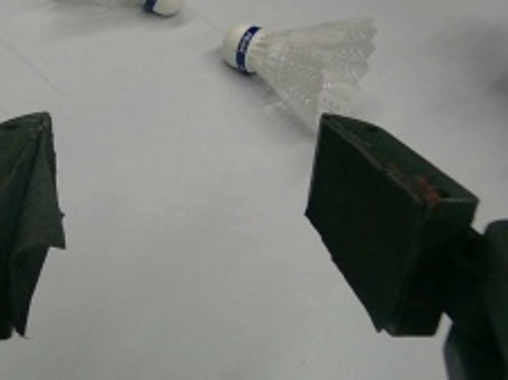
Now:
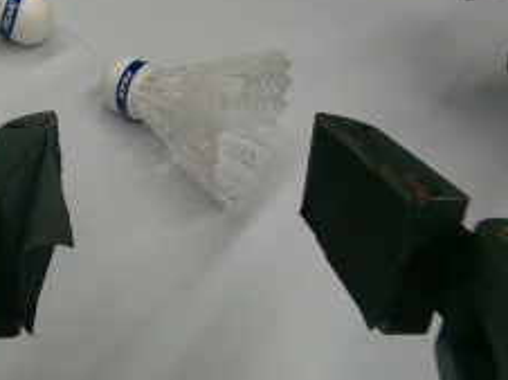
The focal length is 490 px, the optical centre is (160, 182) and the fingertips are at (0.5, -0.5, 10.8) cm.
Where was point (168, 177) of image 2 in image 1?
[272, 115]
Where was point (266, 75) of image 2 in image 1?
[354, 42]
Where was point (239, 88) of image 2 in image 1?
[331, 52]
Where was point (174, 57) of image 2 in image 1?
[282, 25]
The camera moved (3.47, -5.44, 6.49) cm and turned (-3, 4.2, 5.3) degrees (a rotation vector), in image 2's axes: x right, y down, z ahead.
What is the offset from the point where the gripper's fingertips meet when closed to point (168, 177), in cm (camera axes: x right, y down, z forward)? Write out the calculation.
In image 1: (272, 115)
Lens distortion: small
With the camera's turn undone = (272, 115) rotated by (3, -4.2, -5.3) degrees = (228, 81)
Disparity in y = 81 - 177 = -96 px
Pixels from centre = 81 - 182 = -101 px
Depth = (focal length × move down - pixels from centre × move ahead) / disparity = (490 × (-5.44) - (-101) × 6.49) / (-96) = (-2665.6 - (-655.49)) / (-96) = -2010.11 / (-96) = 20.9 cm
Right of the camera = (x - centre x) × depth / focal length = (168 - 160) × 20.9 / 490 = 0.3 cm
Down from the camera = (y - centre y) × depth / focal length = (177 - 182) × 20.9 / 490 = -0.2 cm
From the fingertips = (right, down, depth) - fingertips = (0.3, -0.2, 20.9) - (0.5, -0.5, 10.8) = (-0.2, 0.3, 10.1) cm
Would closing now pinch that exact spot? no
